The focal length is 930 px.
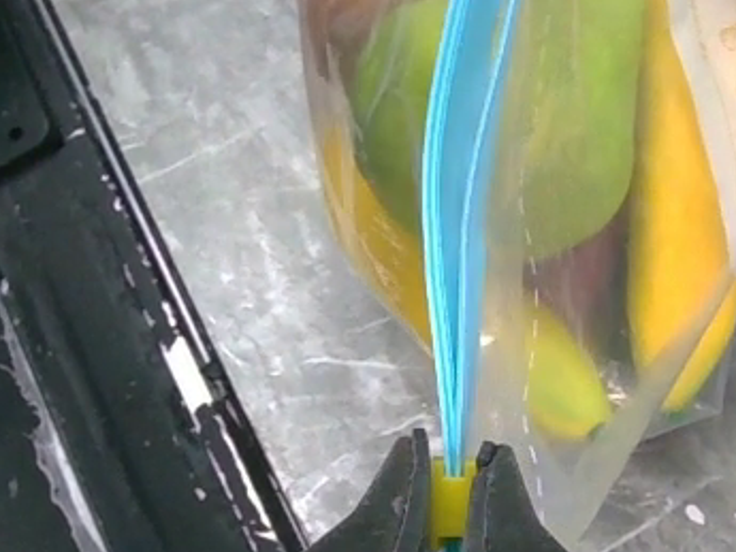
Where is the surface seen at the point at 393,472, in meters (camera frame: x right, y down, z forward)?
(0.004, 0.027, 0.126)

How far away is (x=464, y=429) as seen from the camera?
5.39 inches

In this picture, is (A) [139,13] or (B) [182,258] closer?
(B) [182,258]

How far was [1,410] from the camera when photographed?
15.37 inches

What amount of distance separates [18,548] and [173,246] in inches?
5.25

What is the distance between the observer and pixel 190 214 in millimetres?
401

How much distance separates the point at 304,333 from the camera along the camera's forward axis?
0.376 metres

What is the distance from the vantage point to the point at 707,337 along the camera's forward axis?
23.9 centimetres

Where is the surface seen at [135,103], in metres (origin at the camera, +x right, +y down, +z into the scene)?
(-0.098, -0.073, 0.421)

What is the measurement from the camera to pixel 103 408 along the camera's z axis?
38.3cm

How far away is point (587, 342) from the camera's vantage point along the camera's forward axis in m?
0.228

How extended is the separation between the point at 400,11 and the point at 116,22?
23.0cm

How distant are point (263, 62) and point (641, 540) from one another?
25.2 cm

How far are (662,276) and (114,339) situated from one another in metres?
0.243

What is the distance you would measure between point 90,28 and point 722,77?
30.9 cm

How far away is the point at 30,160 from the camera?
421 millimetres

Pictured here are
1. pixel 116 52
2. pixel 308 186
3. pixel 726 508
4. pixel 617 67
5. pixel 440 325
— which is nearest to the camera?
pixel 440 325

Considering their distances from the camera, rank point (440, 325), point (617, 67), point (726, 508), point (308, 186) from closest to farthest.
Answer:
point (440, 325), point (617, 67), point (726, 508), point (308, 186)

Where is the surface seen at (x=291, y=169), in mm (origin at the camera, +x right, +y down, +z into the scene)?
(-30, -44, 397)

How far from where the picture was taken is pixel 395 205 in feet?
0.796

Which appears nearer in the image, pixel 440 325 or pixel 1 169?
pixel 440 325

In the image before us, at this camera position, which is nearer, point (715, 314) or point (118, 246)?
point (715, 314)
